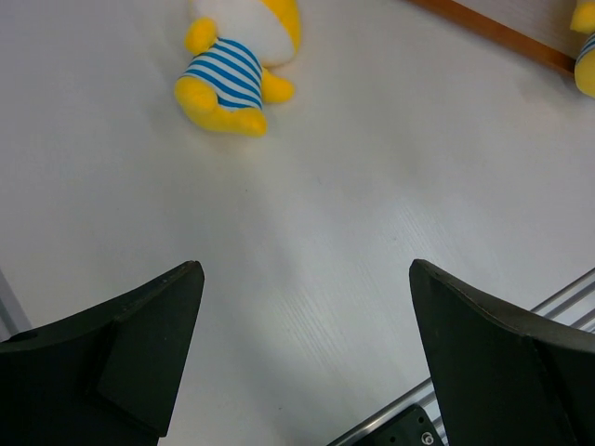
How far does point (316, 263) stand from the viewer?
424 mm

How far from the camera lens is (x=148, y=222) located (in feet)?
1.319

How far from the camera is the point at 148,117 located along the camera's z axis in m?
0.411

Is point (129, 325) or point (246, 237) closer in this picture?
point (129, 325)

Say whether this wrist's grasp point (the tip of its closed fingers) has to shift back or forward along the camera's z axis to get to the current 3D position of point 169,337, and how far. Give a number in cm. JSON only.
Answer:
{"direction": "back", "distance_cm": 3.5}

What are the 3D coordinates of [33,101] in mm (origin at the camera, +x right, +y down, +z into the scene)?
(-296, -134, 396)

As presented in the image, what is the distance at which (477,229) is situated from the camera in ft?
1.493

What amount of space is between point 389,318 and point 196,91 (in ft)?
1.066

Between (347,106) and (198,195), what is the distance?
20.8 cm

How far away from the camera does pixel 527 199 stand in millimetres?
468

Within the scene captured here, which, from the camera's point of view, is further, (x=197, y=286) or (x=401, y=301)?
(x=401, y=301)

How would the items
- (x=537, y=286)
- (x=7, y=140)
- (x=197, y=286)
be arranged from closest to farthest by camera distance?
(x=197, y=286) → (x=7, y=140) → (x=537, y=286)

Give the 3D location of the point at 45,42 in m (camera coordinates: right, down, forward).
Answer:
(-0.288, -0.203, 0.402)

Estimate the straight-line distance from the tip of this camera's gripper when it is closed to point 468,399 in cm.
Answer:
7.4

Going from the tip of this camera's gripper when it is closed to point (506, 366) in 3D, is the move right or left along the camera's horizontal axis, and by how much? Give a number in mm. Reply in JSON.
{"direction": "right", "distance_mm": 43}

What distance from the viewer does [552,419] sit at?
0.213 ft

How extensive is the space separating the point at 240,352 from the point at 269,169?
0.691 feet

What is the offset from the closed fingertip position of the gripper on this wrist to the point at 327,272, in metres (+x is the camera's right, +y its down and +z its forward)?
(0.029, 0.038, 0.276)

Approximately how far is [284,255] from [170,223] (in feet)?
0.434

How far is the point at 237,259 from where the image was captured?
1.352 ft

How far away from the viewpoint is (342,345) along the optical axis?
0.421m

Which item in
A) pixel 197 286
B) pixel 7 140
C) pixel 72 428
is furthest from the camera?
pixel 7 140

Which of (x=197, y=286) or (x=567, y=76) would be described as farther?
(x=567, y=76)

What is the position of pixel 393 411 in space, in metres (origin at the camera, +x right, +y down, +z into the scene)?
(0.108, 0.221, 0.424)

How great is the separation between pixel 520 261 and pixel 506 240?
33mm

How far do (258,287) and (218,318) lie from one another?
5.6cm

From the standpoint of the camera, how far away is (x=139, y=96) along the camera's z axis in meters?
0.411
